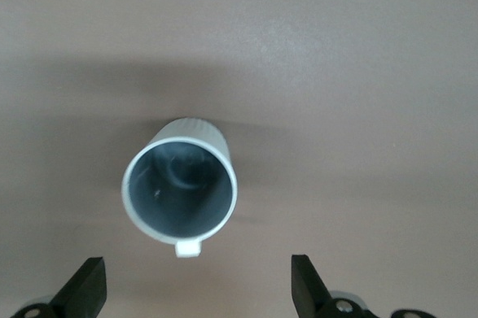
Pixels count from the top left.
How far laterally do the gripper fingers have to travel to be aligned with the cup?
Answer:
2.8 centimeters to the left
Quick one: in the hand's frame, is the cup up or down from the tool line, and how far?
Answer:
0.4 centimeters up
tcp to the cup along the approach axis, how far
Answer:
~16.5 centimeters
